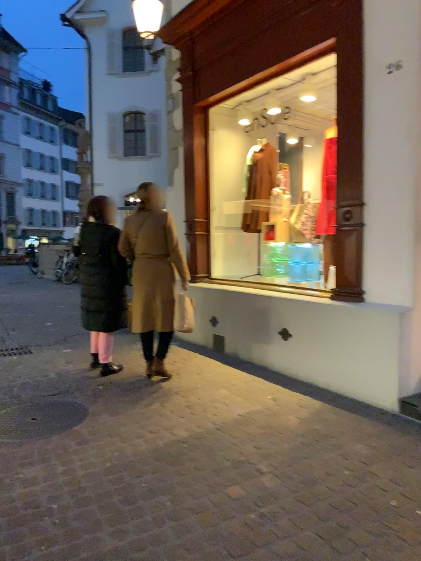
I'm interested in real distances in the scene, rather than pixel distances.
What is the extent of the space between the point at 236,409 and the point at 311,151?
2611 millimetres

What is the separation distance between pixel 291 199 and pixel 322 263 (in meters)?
0.79

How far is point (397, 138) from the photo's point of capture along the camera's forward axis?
3127 millimetres

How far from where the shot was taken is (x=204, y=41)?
4969 millimetres

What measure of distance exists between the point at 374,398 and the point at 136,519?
191cm

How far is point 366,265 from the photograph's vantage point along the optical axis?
3426 millimetres

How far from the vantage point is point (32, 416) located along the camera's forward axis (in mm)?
3285

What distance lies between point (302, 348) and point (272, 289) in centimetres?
65

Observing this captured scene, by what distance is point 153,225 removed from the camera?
3883 millimetres

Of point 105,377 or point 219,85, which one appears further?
point 219,85

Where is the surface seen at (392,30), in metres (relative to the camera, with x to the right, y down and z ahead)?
(1.23, -1.63, 3.12)

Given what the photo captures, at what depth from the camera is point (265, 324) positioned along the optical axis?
421cm

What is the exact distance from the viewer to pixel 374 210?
3332 mm

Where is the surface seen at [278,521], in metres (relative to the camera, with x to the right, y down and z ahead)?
(0.30, 1.07, 2.01)

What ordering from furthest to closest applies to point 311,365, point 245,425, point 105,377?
point 105,377, point 311,365, point 245,425

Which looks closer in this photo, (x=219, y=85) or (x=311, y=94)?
(x=311, y=94)

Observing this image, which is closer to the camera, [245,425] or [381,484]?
[381,484]

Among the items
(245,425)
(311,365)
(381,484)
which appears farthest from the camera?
(311,365)

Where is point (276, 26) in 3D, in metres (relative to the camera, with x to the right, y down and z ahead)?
(0.58, -2.17, 4.08)

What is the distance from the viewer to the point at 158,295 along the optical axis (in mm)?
3928

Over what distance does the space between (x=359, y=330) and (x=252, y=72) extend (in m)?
2.63

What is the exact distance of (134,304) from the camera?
13.0 ft

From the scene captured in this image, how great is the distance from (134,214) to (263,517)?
8.62ft
